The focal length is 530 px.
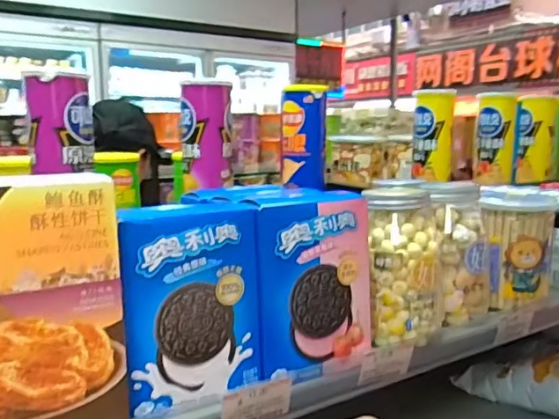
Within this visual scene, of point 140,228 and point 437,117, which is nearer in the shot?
point 140,228

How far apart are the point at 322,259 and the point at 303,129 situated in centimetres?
40.0

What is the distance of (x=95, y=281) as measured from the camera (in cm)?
32.0

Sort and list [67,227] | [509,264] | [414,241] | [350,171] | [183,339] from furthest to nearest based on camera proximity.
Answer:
[350,171] → [509,264] → [414,241] → [183,339] → [67,227]

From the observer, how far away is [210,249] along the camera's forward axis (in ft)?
1.20

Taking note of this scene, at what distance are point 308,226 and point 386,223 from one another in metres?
0.10

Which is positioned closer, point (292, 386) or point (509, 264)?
point (292, 386)

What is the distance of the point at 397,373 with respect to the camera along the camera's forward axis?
0.45m

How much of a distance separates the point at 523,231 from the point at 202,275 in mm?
336

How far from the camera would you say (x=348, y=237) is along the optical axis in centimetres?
40.9

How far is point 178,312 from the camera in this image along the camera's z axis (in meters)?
0.36

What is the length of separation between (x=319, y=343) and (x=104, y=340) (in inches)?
6.30

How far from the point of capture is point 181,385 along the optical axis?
36.1 centimetres

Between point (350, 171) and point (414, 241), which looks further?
point (350, 171)

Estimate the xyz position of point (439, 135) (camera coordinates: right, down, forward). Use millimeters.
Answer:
(264, -121, 862)

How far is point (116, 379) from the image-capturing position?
0.33m

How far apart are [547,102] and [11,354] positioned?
3.357ft

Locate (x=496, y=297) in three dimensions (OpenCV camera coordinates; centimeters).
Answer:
(22.3, 9.1, 53.6)

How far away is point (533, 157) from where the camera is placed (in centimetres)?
101.4

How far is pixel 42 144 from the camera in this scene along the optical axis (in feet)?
1.86

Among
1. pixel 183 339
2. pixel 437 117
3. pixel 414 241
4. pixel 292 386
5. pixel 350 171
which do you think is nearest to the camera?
pixel 183 339

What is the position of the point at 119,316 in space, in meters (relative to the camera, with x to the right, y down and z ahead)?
(-0.098, 0.066, 0.329)

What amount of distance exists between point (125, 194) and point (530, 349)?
624 mm
